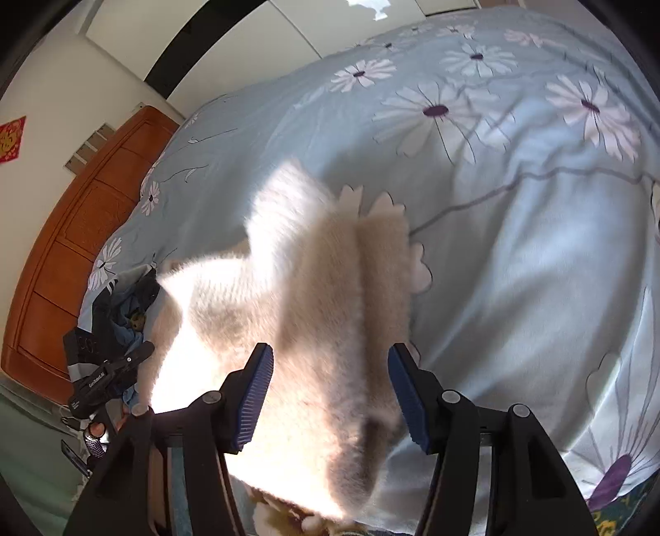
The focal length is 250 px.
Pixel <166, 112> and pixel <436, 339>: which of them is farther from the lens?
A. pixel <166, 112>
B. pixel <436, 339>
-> A. pixel <166, 112>
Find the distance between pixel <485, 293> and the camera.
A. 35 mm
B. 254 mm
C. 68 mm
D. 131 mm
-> D. 131 mm
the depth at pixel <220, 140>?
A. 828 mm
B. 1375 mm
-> A. 828 mm
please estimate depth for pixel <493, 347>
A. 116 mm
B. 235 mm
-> A. 116 mm
